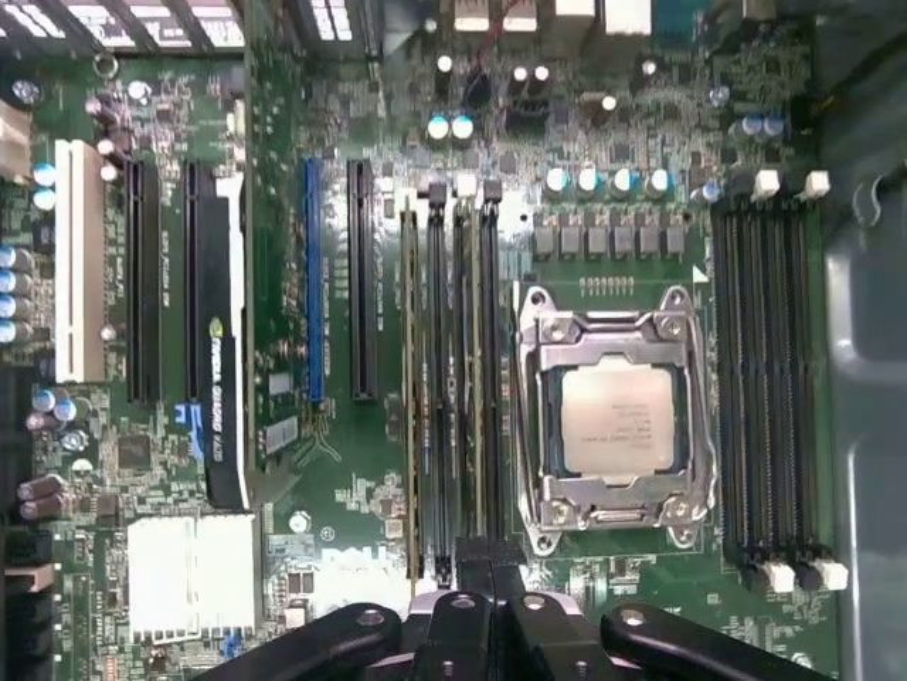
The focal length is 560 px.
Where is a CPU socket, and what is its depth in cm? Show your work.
Pixel: (615, 450)
Edge pixels: (608, 311), (619, 526)
Apparent size = sqrt((619 - 608)^2 + (526 - 311)^2) = 215 px
Physical size ≈ 8.3 cm
Distance from the camera = focal length * physical size / apparent size = 560 * 8.3 / 215 = 21.6 cm
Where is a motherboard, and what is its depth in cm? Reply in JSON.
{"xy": [345, 318], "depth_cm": 21.6}
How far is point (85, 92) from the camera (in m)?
0.21
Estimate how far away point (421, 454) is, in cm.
21.4
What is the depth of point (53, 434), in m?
0.21
